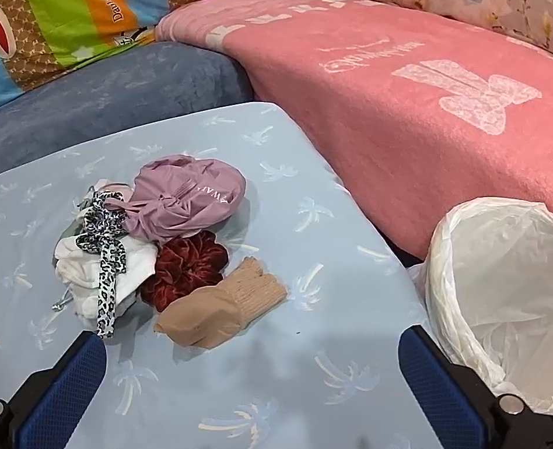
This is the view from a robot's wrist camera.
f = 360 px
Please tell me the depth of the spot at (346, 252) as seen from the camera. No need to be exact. 34 centimeters
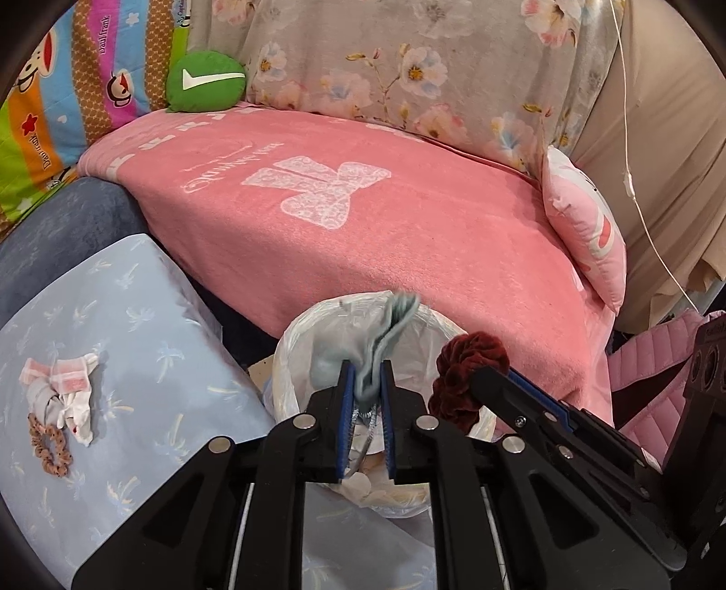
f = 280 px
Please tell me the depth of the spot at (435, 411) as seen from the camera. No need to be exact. 14 centimeters
